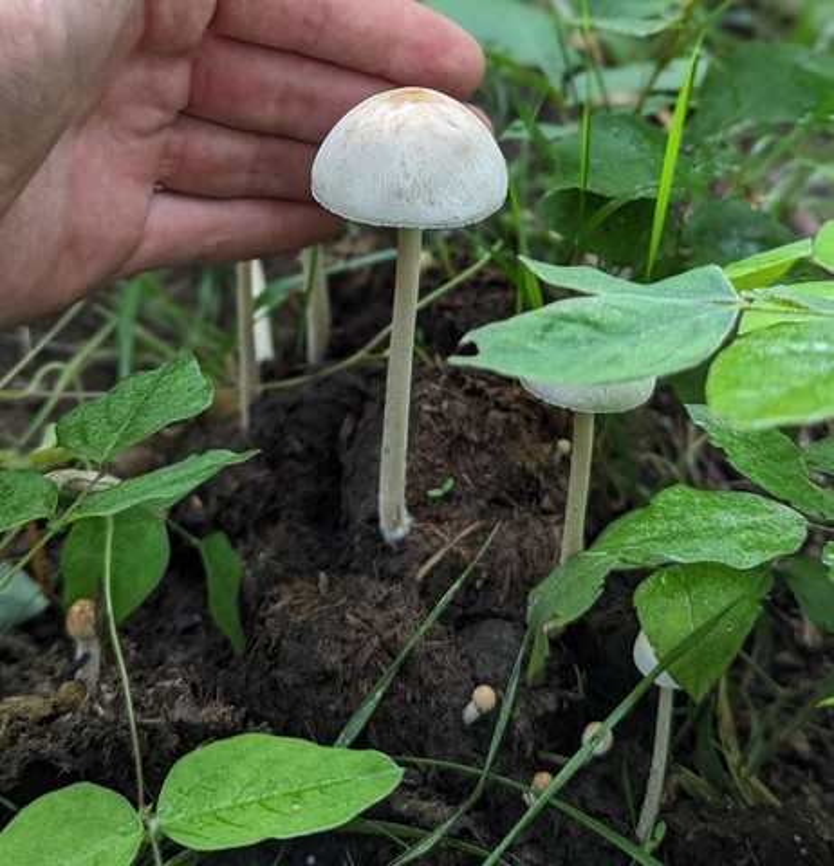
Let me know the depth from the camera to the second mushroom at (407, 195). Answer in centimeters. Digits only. 46
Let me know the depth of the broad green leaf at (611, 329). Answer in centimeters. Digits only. 37
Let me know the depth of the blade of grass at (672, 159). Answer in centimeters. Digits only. 54
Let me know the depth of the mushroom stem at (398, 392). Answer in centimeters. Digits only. 51
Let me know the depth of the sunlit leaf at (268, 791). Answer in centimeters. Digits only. 40
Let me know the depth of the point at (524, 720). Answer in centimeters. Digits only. 50
